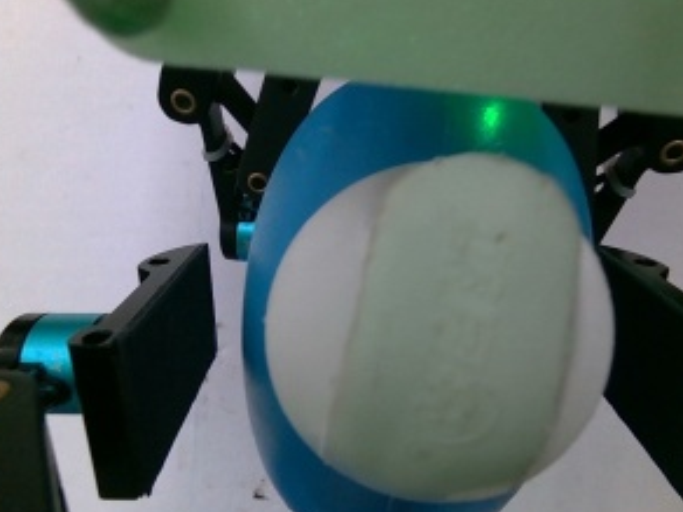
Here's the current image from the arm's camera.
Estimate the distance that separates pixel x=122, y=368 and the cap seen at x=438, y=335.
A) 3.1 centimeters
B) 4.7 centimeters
B
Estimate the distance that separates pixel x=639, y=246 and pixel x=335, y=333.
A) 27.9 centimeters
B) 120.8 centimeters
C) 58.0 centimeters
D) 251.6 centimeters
A
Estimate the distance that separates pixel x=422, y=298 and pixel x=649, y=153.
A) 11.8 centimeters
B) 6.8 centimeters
A
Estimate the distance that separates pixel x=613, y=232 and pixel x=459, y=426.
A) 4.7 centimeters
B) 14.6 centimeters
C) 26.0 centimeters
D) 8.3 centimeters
C
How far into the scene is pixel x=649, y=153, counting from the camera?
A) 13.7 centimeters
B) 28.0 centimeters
A
